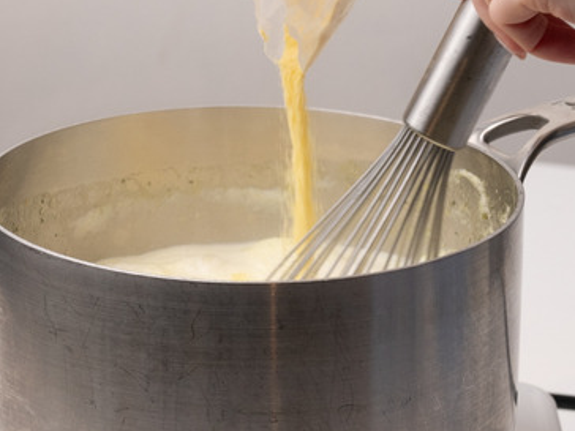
For my lab report, what is the width of the whisk handle @ (457, 81) in centimetres?
Answer: 2.3
Estimate depth: the whisk handle @ (457, 81). (in centimetres)
Answer: 69.7
Need to know the nearer one: the whisk @ (406, 168) or the stainless steel saucepan @ (253, 351).
Answer: stainless steel saucepan
